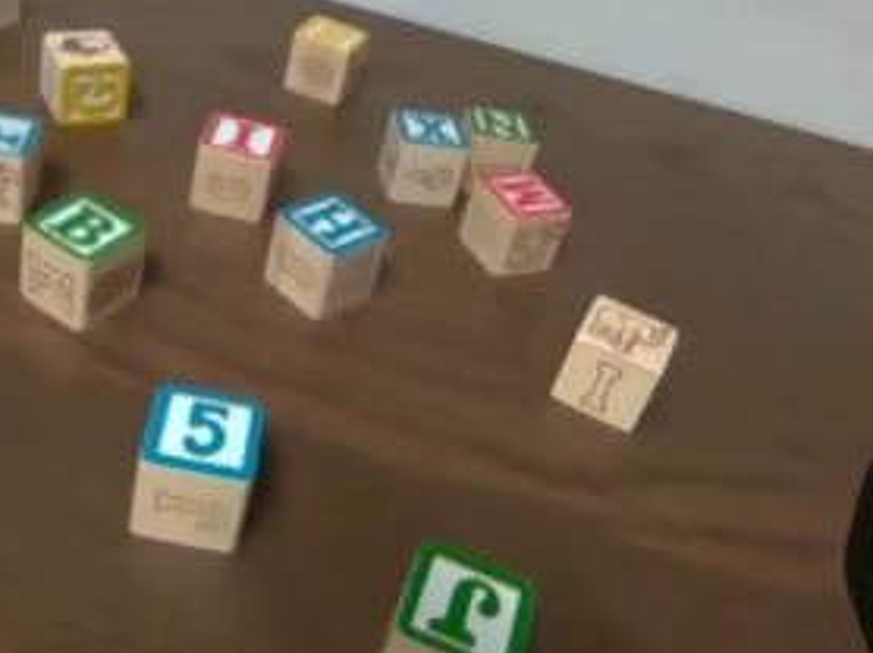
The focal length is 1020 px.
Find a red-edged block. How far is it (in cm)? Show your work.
Location: (240, 145)
Opposite edges: (223, 215), (247, 121)
Size in the image = √((247 − 223)² + (215 − 121)²) = 97 px
Actual size ≈ 3.9 cm
Distance from the camera = focal length × actual size / size in the image = 1020 × 3.9 / 97 = 41.0 cm
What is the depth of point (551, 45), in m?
0.597
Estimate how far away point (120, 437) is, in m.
0.306
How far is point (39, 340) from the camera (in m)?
0.333
